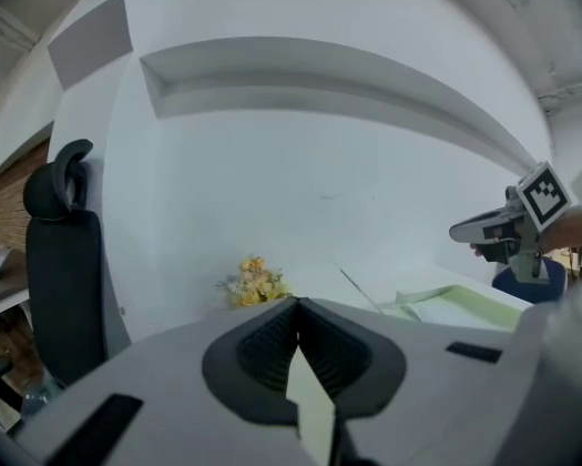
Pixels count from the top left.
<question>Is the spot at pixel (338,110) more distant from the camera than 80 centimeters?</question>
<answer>No.</answer>
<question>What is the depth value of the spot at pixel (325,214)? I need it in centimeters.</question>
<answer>About 52.1 centimeters.</answer>
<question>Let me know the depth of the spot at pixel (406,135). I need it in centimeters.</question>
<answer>About 50.2 centimeters.</answer>
